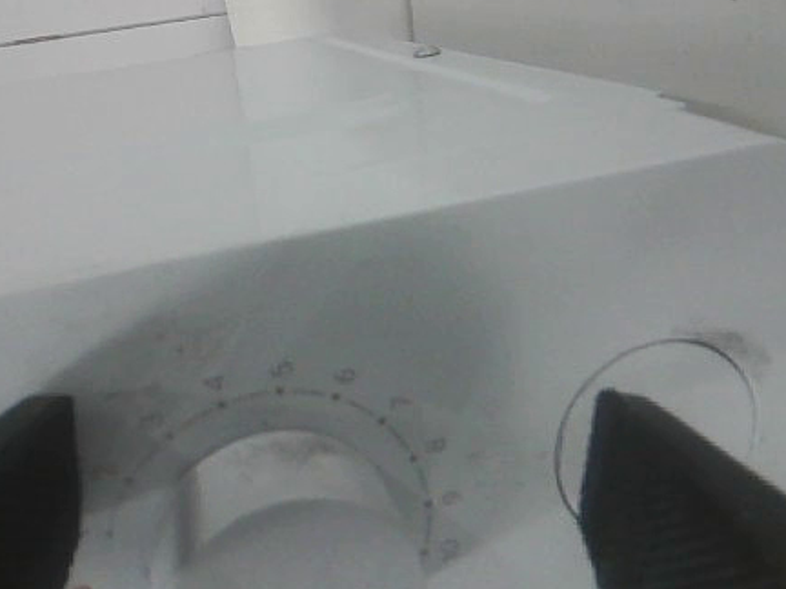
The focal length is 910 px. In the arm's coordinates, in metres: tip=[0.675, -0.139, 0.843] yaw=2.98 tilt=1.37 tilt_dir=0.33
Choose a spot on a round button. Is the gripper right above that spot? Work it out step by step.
Round button: at (699, 386)
Going straight down, the gripper lands at: (327, 464)
Error right in the image ≈ -0.005 m, after correcting for the viewing angle (in raw pixels, the point is right of the landing spot)
Error up in the image ≈ -0.012 m, after correcting for the viewing angle (in raw pixels, the point is above the landing spot)
Image right, in the arm's axes = (cos(yaw), sin(yaw)) = (cos(2.98), sin(2.98)) = (-0.987, 0.161)
Image up, in the arm's axes = (-sin(yaw), cos(yaw)) = (-0.161, -0.987)
Move = error right × image right + error up × image up = -0.005 × (-0.987, 0.161) + (-0.012) × (-0.161, -0.987) = (0.007, 0.011) m
New position = tip + move = (0.675, -0.139) + (0.007, 0.011) = (0.682, -0.128) m
Length of the move = √(0.007² + 0.011²) = 0.013 m
Lined up (within 0.02 m)? 0.013 < 0.02, so yes
